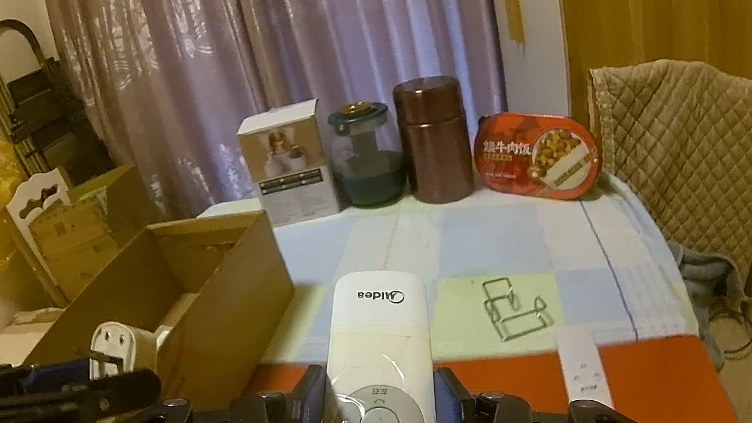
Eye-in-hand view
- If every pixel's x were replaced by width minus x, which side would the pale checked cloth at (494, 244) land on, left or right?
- left
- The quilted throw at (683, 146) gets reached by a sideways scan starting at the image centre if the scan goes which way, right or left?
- right
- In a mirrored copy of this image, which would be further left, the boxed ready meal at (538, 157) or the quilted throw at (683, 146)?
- the quilted throw
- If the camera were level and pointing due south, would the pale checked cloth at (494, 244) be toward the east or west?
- west
